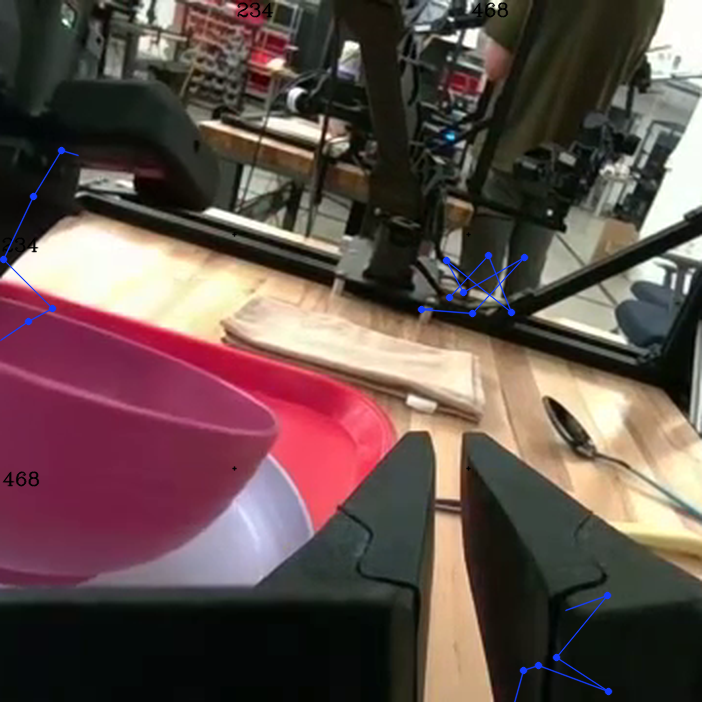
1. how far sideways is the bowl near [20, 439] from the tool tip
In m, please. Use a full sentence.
The off-center distance of the bowl near [20, 439] from the gripper centerline is 0.110 m left.
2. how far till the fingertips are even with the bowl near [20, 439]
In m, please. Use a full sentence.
The forward distance from the fingertips along the gripper's axis to the bowl near [20, 439] is 0.051 m.
